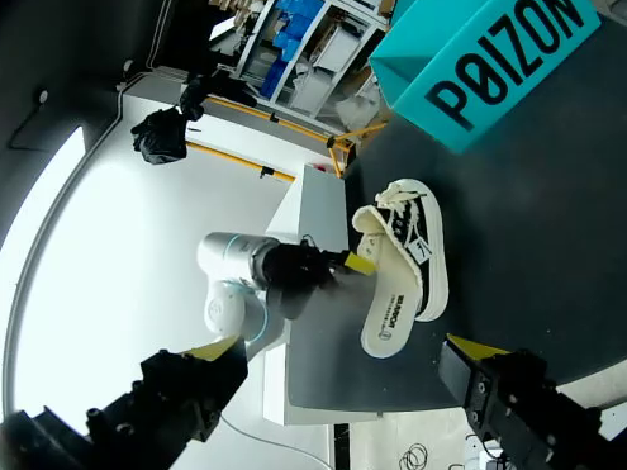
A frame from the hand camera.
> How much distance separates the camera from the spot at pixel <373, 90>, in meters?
~2.188 meters
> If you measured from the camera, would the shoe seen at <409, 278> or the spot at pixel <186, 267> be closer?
the shoe seen at <409, 278>
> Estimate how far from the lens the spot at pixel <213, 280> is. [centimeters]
~50.5 centimeters
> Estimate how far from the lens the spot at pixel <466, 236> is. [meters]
~0.342 meters
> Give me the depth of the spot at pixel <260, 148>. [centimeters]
~242.7 centimeters
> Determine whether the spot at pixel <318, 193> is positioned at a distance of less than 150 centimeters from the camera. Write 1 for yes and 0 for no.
1
